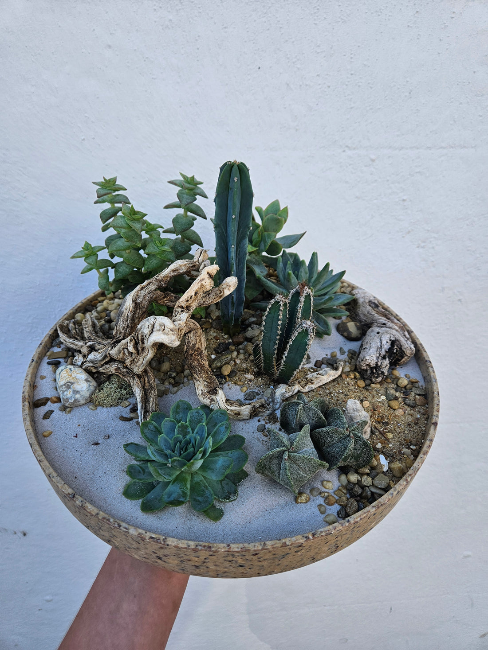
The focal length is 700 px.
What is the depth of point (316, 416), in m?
0.526
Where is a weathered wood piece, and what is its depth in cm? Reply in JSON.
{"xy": [379, 338], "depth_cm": 60.1}
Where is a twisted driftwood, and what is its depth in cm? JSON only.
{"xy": [171, 334], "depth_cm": 52.0}
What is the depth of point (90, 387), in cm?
57.0
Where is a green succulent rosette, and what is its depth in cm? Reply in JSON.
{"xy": [186, 461], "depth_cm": 48.4}
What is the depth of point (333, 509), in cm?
50.3
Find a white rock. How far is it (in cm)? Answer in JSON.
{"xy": [74, 385], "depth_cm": 56.7}
